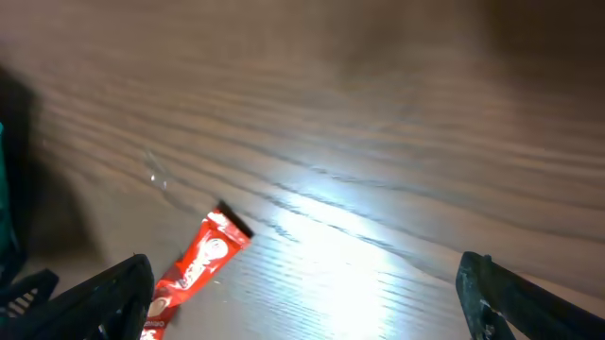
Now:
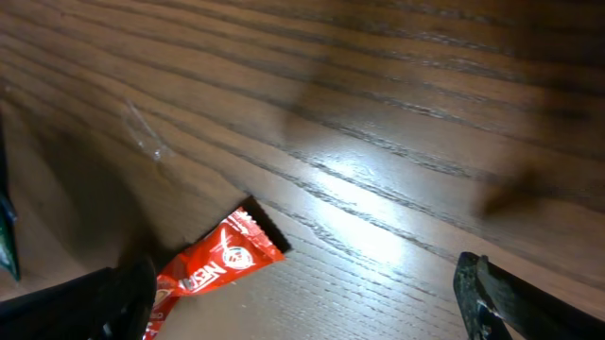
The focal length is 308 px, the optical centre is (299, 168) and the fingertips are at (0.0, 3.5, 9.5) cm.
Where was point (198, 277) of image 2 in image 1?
[189, 272]
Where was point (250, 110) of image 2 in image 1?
[234, 151]
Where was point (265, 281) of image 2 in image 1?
[240, 276]
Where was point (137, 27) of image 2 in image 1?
[158, 102]
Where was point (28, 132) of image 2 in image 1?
[57, 174]
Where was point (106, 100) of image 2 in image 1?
[129, 148]
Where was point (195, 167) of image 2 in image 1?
[193, 192]
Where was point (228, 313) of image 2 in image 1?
[213, 311]
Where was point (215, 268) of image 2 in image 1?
[201, 260]
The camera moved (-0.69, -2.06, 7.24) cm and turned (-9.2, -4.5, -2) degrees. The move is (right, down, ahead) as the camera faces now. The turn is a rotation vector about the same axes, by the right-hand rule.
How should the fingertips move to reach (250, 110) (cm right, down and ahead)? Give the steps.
Same point in image 1: (234, 151)
Lens distortion: small, but there's too little parallax to triangulate reliably
Depth ~ 12.6 cm
Right of the camera = (x - centre x) * depth / focal length = (250 - 299) * 12.6 / 308 = -2.0 cm
Down from the camera = (y - centre y) * depth / focal length = (110 - 168) * 12.6 / 308 = -2.4 cm
From the fingertips = (right, down, depth) - fingertips = (-2.0, -2.4, 12.6) - (0.0, 3.5, 9.5) = (-2.0, -5.9, 3.1) cm
Is that point where the fingertips would close? no
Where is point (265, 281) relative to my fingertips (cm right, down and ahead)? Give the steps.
Same point in image 1: (240, 276)
Lens distortion: small
Without the rotation = (240, 276) rotated by (9.2, 4.5, 2) degrees = (264, 220)
Parallax in y = 220 - 281 = -61 px
Pixels from centre = 220 - 168 = 52 px
Depth = (focal length * move down - pixels from centre * move ahead) / parallax = (308 * (-2.06) - 52 * 7.24) / (-61) = (-634.48 - 376.48) / (-61) = -1010.96 / (-61) = 16.6 cm
Right of the camera = (x - centre x) * depth / focal length = (265 - 299) * 16.6 / 308 = -1.8 cm
Down from the camera = (y - centre y) * depth / focal length = (281 - 168) * 16.6 / 308 = 6.1 cm
From the fingertips = (right, down, depth) - fingertips = (-1.8, 6.1, 16.6) - (0.0, 3.5, 9.5) = (-1.8, 2.6, 7.1) cm
Is that point where the fingertips would close? no
